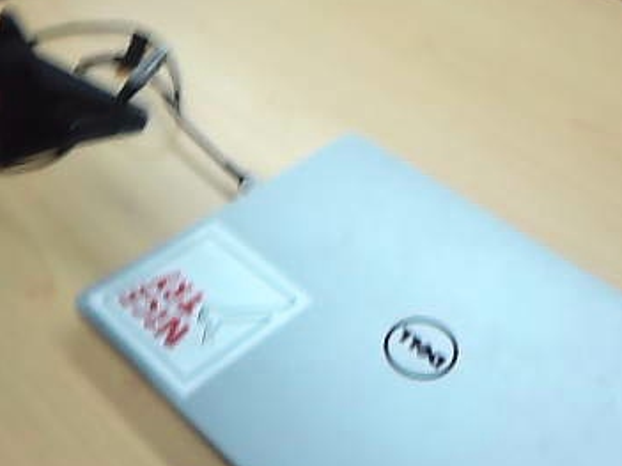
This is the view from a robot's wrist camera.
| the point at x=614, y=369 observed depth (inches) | 17 |
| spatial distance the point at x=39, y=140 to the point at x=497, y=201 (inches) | 12 |
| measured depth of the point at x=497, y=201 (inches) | 22 |
